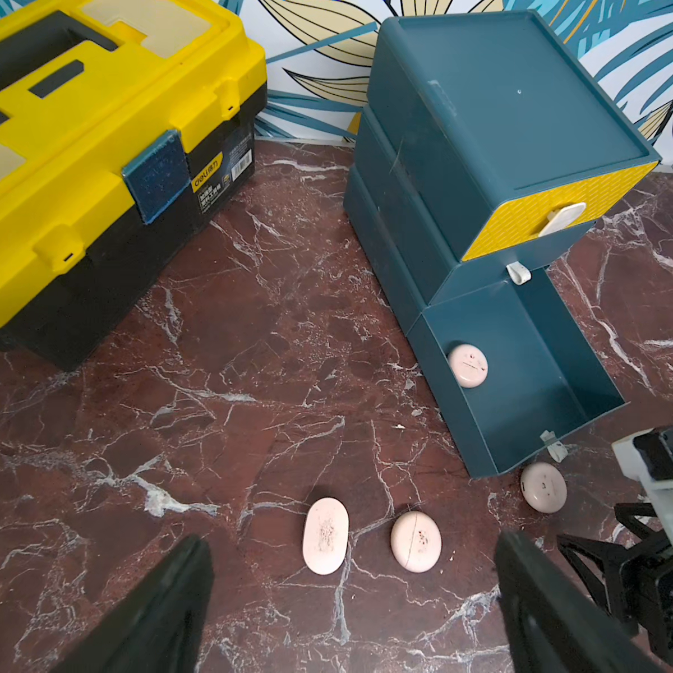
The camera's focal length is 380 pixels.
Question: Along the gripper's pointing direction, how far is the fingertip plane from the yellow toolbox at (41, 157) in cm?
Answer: 22.8cm.

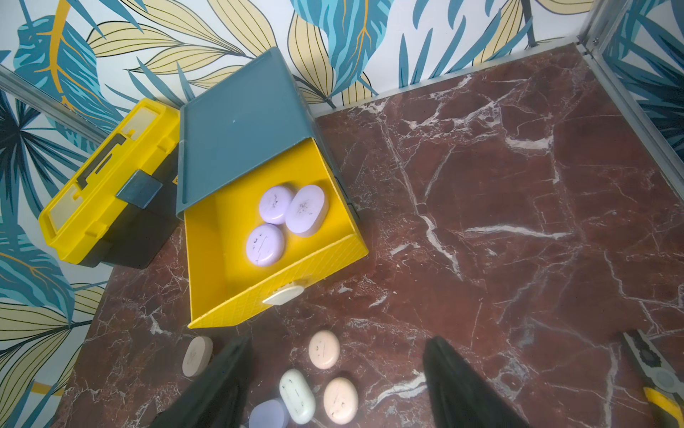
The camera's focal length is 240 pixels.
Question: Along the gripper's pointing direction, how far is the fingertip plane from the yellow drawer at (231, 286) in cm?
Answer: 16.6cm.

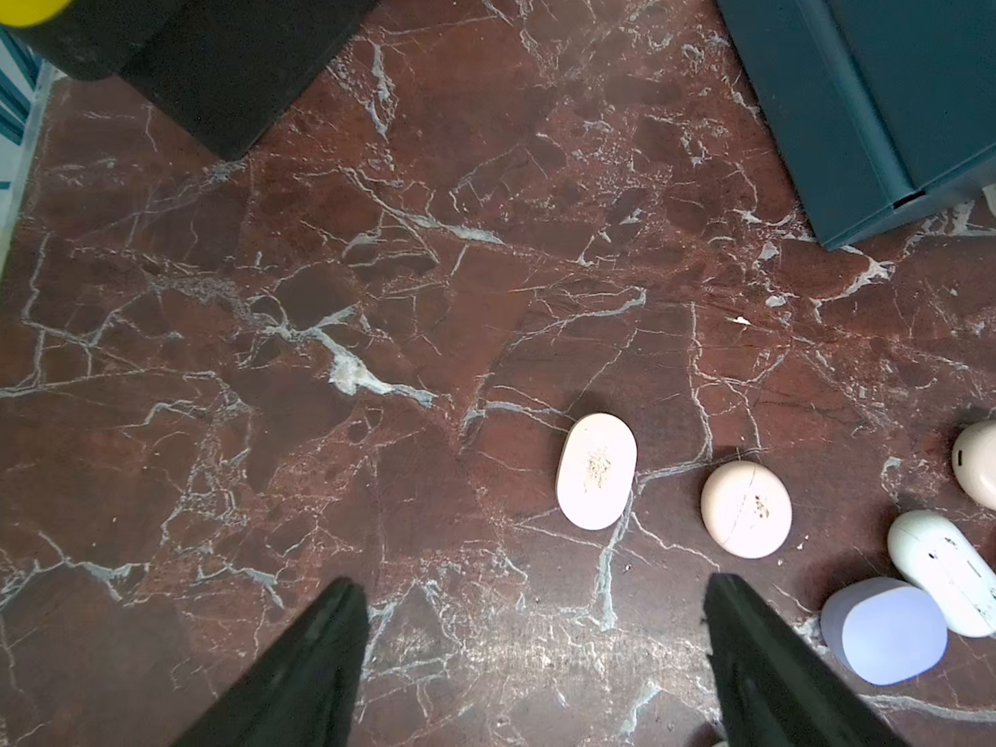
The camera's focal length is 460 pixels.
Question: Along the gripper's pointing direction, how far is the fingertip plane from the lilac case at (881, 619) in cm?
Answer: 9.4cm.

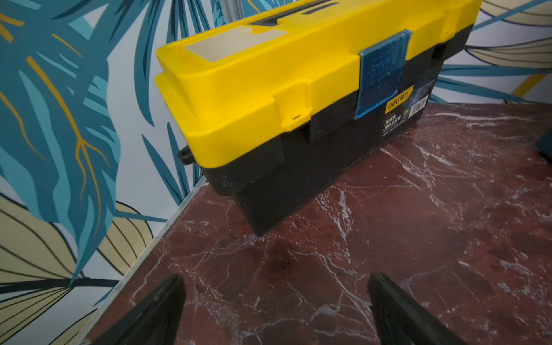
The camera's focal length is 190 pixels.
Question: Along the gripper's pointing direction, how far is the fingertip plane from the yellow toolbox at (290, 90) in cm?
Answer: 8.7cm.

